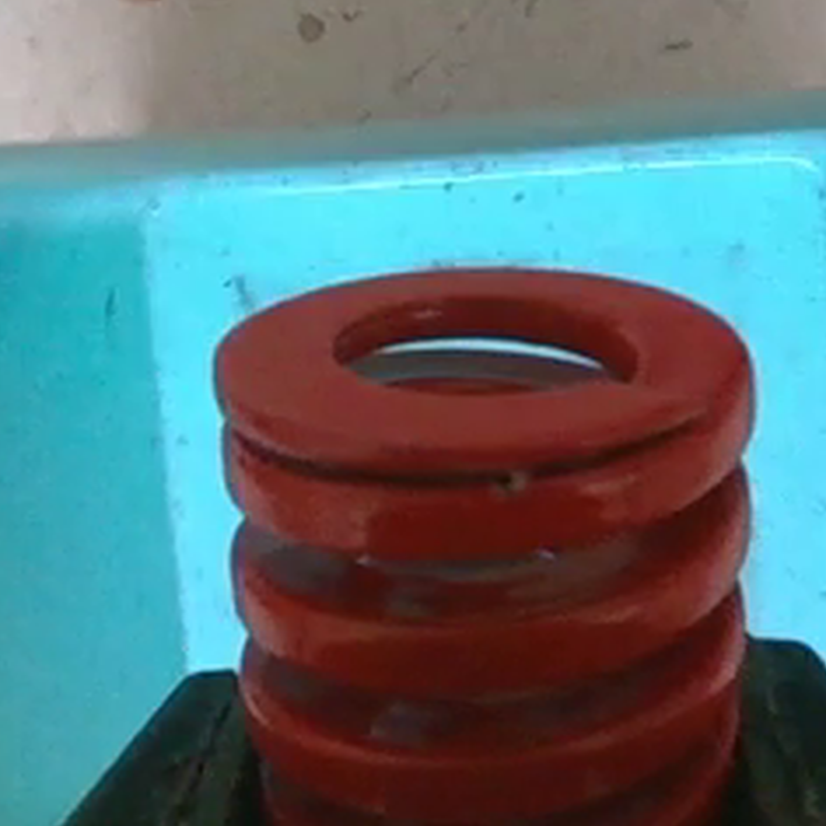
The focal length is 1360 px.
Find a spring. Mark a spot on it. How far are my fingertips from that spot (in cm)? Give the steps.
Where the fingertips would meet: at (472, 722), depth ≈ 9.6 cm
Spring: at (488, 488), depth ≈ 7.0 cm
Ahead = object depth − fingertip depth = 7.0 − 9.6 = -2.6 cm
Right of the fingertips ≈ 0.1 cm
Down from the fingertips ≈ -2.1 cm
Straight-line distance = √(ahead² + right² + down²) = √((-2.6)² + 0.1² + (-2.1)²) = 3.3 cm
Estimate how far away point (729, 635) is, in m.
0.079
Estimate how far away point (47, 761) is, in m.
0.145
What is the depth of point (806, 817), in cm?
6.7
